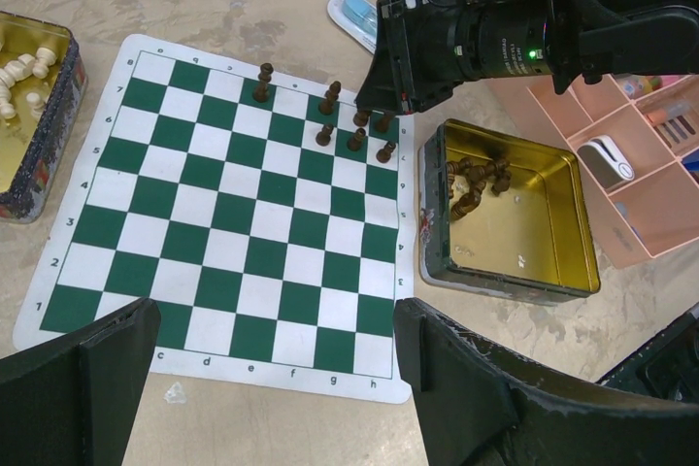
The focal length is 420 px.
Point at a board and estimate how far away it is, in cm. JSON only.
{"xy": [232, 220], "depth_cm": 39.4}
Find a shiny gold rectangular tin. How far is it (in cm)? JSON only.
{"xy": [513, 252], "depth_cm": 46.1}
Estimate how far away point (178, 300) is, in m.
0.356
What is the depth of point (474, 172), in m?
0.476
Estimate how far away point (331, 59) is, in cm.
50.1
